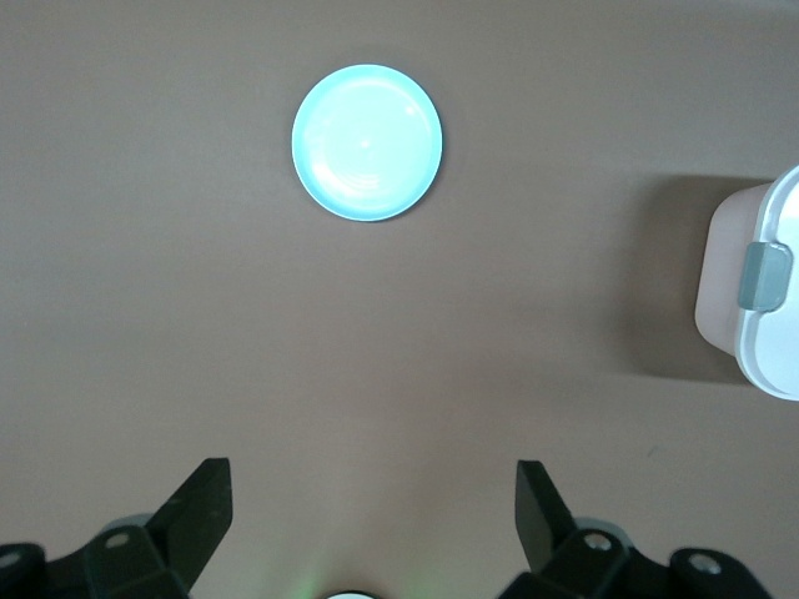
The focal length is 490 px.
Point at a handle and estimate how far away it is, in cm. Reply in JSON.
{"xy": [755, 281], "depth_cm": 45.3}
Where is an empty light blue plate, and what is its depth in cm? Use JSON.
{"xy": [367, 142], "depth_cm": 59.8}
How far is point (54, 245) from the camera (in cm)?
65.0
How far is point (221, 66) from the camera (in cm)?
60.2
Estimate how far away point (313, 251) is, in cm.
63.1
